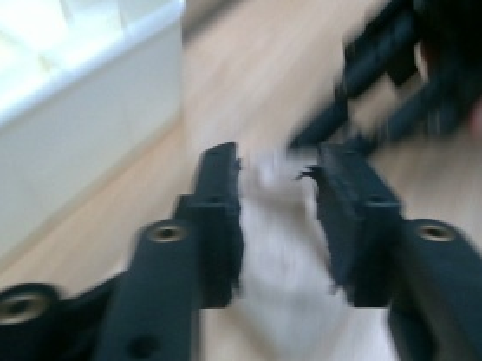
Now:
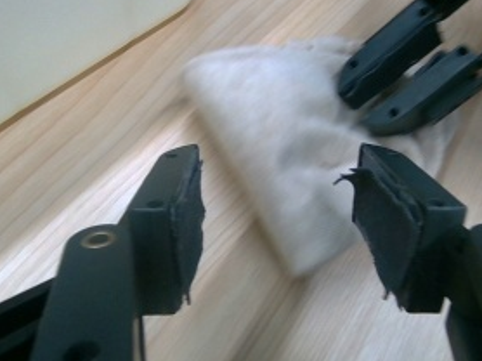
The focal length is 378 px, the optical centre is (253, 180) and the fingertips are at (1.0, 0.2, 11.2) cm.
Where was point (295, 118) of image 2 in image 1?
[255, 223]
